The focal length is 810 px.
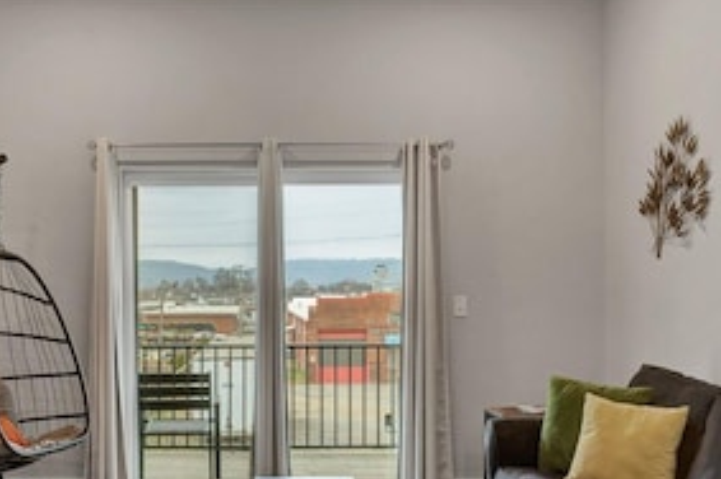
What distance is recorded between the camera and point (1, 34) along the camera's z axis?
177 inches

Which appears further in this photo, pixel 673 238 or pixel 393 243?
pixel 393 243

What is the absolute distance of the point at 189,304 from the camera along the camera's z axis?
186 inches

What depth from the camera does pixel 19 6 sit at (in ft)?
14.8

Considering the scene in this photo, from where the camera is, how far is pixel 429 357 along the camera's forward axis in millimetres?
4573

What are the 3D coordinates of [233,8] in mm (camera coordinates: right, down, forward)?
(-753, -1323, 4692)

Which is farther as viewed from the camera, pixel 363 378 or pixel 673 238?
pixel 363 378

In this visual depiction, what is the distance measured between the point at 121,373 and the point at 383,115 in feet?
6.96

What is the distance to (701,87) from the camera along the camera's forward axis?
388cm

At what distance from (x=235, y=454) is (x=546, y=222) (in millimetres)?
2288

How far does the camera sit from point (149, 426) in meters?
4.69

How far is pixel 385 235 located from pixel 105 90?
6.02ft

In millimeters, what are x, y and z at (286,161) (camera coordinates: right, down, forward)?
(-446, -444, 4700)

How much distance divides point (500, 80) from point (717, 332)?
1915 mm

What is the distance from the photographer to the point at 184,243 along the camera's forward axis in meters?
4.72

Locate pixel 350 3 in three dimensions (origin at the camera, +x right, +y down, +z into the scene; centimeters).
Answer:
(-8, -135, 479)

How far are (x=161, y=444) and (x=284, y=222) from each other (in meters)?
1.52

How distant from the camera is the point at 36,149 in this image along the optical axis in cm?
450

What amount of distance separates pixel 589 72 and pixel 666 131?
0.88m

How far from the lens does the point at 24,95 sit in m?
4.50
